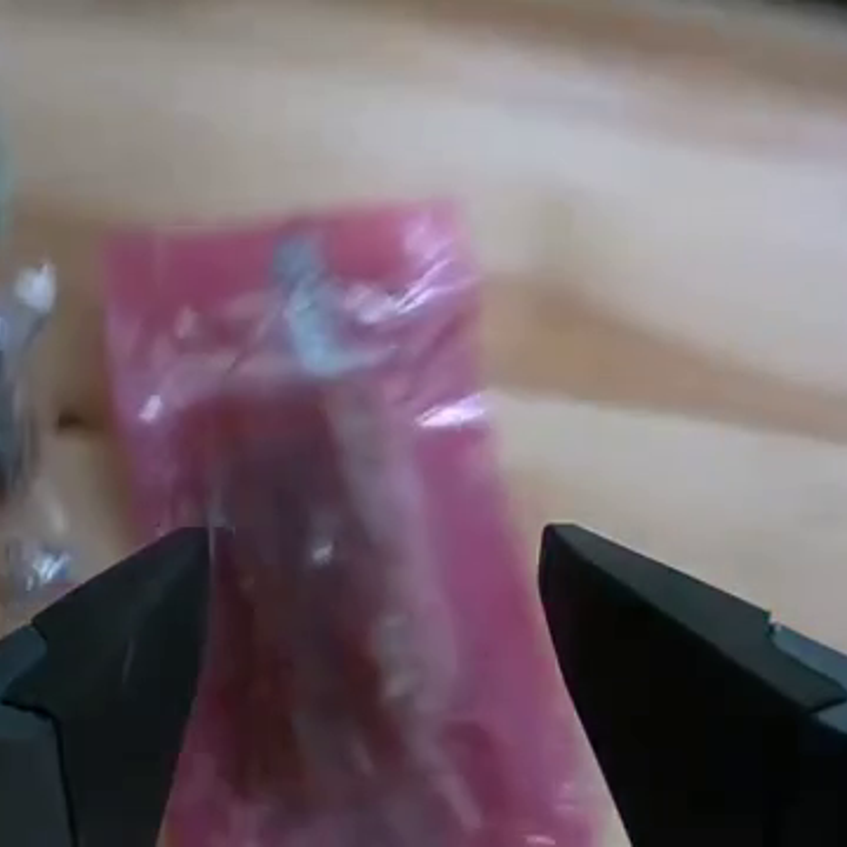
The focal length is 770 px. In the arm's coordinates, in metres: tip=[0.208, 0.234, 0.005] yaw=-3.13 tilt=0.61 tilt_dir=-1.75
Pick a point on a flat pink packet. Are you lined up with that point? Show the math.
Flat pink packet: pixel (316, 481)
Going straight down, the gripper lands at: (367, 569)
Gap right in the image ≈ -0.008 m
Gap up in the image ≈ 0.014 m
Image right, in the arm's axes = (cos(yaw), sin(yaw)) = (cos(-3.13), sin(-3.13)) = (-1.000, -0.012)
Image up, in the arm's axes = (-sin(yaw), cos(yaw)) = (0.012, -1.000)
Move = gap right * image right + gap up * image up = -0.008 * (-1.000, -0.012) + 0.014 * (0.012, -1.000) = (0.008, -0.014) m
Goal = tip + move = (0.208, 0.234) + (0.008, -0.014) = (0.216, 0.220) m
Length of the move = sqrt(0.008^2 + (-0.014)^2) = 0.016 m
Lined up (within 0.02 m)? 0.016 < 0.02, so yes
